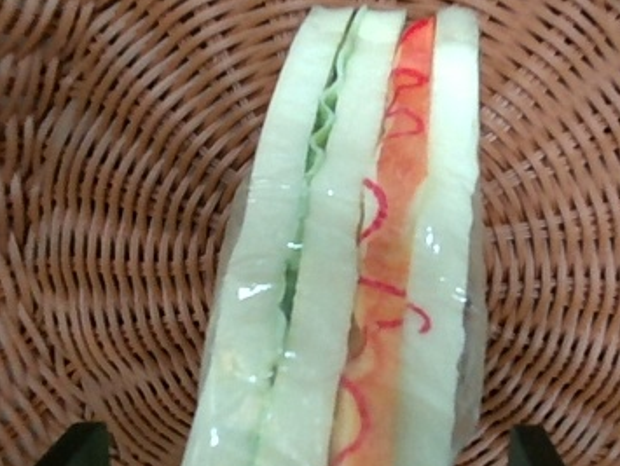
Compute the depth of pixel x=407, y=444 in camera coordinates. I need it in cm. 12.3
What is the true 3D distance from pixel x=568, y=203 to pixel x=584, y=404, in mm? 68
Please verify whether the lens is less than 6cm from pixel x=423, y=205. no
